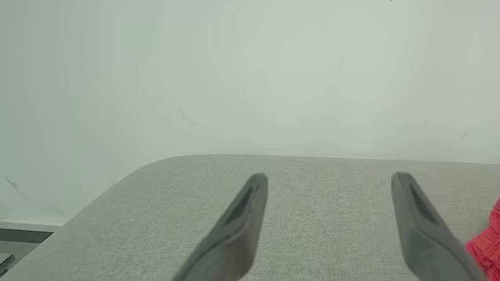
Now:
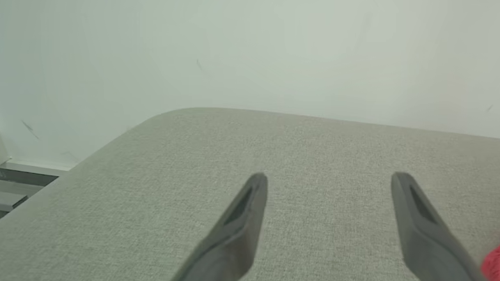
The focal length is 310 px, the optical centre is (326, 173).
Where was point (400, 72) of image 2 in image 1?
[376, 107]
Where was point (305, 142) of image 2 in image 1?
[287, 186]
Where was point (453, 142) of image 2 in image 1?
[430, 173]
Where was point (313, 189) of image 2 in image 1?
[297, 234]
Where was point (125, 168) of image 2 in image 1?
[111, 227]
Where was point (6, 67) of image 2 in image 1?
out of view
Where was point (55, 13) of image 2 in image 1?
[38, 73]
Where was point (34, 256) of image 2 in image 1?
out of view
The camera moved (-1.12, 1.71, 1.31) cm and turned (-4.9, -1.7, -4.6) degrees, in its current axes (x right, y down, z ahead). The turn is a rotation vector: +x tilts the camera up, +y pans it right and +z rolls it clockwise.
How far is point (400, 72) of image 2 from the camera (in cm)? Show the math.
Match in image 1: (376, 107)
Lens distortion: small
With the camera's turn undone = (376, 107) rotated by (4.9, 1.7, 4.6) degrees = (393, 83)
Parallax in y = 83 - 72 = 11 px
Pixels from centre = 83 - 173 = -90 px
Depth = (focal length * move down - pixels from centre * move ahead) / parallax = (310 * 1.71 - (-90) * 1.31) / 11 = (530.1 - (-117.9)) / 11 = 648 / 11 = 58.9 cm
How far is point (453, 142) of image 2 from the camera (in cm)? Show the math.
Match in image 1: (430, 173)
Lens distortion: small
With the camera's turn undone = (430, 173) rotated by (4.9, 1.7, 4.6) degrees = (441, 155)
Parallax in y = 155 - 142 = 13 px
Pixels from centre = 155 - 173 = -18 px
Depth = (focal length * move down - pixels from centre * move ahead) / parallax = (310 * 1.71 - (-18) * 1.31) / 13 = (530.1 - (-23.58)) / 13 = 553.68 / 13 = 42.6 cm
